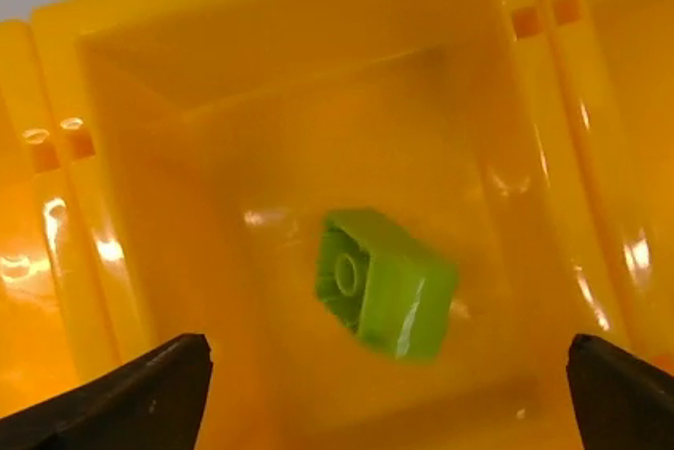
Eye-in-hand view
Prompt: What's the grasp width for the small lime green lego at pixel (385, 283) (m)?
Response: That'd be about 0.050 m.

Prompt: What distance is the small lime green lego at pixel (385, 283) from the camera at (m)?
Response: Looks like 0.196 m.

